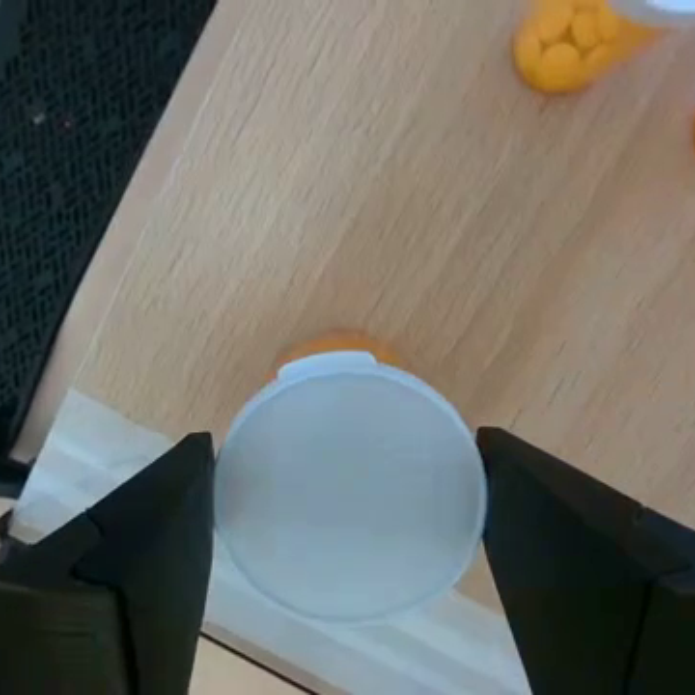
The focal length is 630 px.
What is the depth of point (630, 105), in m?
0.14
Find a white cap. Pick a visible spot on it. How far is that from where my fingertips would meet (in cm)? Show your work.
Where the fingertips would meet: at (340, 463), depth: about 11.0 cm
White cap: at (350, 475), depth: about 9.8 cm
Forward = object depth - fingertip depth = 9.8 - 11.0 = -1.2 cm
Right of the fingertips: about 0.0 cm
Down from the fingertips: about 0.0 cm
Total distance = sqrt(forward^2 + right^2 + down^2) = sqrt((-1.2)^2 + 0.0^2 + 0.0^2) = 1.2 cm
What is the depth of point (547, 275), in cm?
15.3
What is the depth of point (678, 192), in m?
0.15
